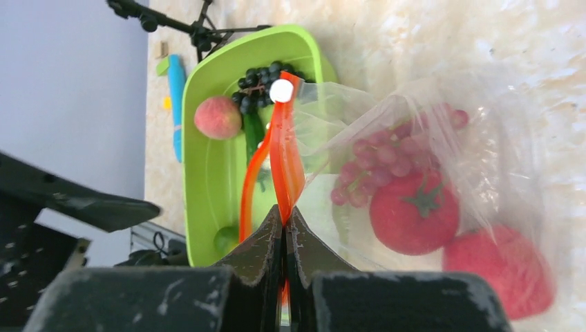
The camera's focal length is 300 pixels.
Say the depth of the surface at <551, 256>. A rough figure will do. The distance between the lens and the surface at <551, 256> is 26cm.
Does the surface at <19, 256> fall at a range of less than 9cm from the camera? No
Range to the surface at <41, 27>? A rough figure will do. Along the camera's viewing axis, the surface at <41, 27> is 62cm out.
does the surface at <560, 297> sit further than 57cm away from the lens No
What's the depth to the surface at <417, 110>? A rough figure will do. Along the camera's viewing axis, the surface at <417, 110> is 32cm out.
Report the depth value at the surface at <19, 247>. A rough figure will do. The surface at <19, 247> is at a depth of 21cm.
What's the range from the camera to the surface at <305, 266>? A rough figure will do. The surface at <305, 266> appears at a camera distance of 8cm.
